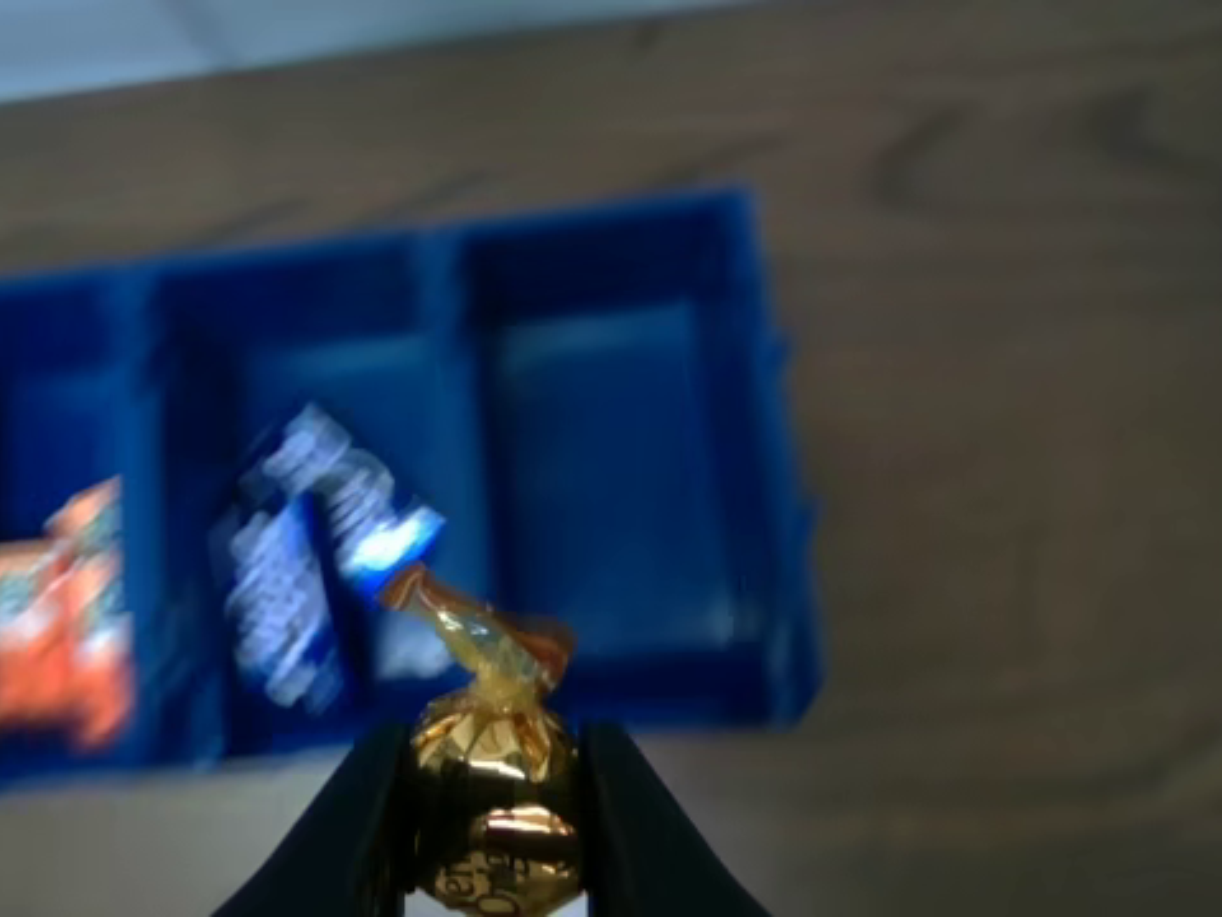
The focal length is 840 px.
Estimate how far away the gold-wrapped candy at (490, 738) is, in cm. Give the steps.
True size ≈ 1.6 cm
Endpoints: (413, 748), (564, 730)
Apparent size = √((564 − 413)² + (748 − 730)²) = 152 px
Distance = focal length × true size / apparent size = 840 × 1.6 / 152 = 8.8 cm
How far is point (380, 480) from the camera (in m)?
0.32
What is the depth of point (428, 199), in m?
0.36
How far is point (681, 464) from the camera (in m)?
0.33
